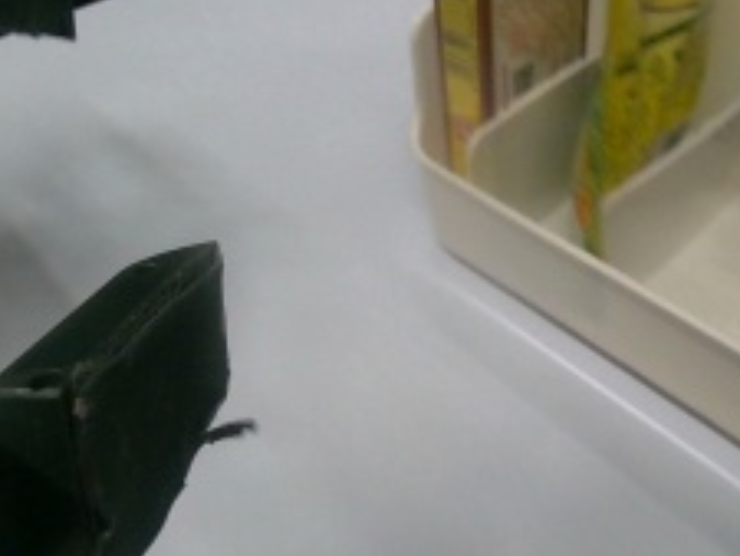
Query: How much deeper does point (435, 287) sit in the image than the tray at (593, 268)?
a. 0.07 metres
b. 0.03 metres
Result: a.
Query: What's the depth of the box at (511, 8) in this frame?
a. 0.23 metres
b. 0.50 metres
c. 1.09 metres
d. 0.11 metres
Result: a.
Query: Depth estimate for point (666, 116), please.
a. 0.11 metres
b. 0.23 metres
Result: b.
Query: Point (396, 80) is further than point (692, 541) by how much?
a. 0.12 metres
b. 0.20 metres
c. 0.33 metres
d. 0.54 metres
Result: b.
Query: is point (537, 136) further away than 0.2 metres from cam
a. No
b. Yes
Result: b.
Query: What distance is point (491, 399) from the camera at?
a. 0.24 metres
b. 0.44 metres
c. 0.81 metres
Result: a.
